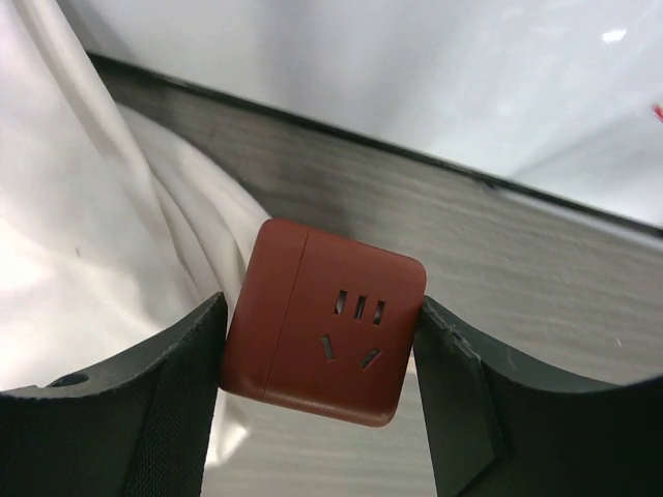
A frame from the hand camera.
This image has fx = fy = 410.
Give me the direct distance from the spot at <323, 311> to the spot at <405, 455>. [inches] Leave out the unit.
6.8
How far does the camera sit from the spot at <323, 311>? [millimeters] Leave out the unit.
123
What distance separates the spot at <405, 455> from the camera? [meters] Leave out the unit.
0.249
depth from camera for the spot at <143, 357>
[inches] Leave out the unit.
3.4
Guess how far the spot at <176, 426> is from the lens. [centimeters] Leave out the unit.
9.1
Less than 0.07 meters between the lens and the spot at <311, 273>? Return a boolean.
false
